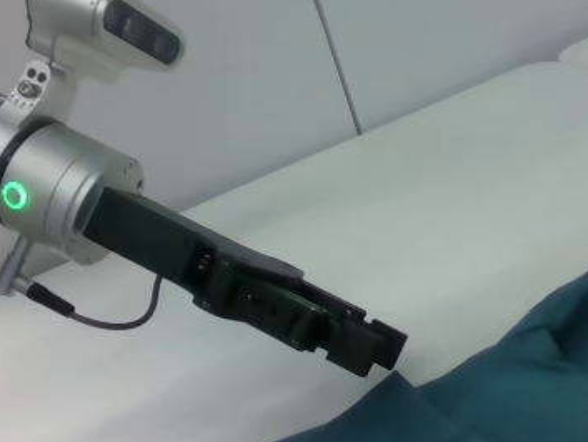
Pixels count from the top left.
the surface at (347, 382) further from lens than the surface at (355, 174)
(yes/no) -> No
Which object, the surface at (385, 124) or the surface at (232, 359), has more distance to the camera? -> The surface at (385, 124)
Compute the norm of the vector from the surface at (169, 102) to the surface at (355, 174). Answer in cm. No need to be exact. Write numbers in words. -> Seventeen centimetres
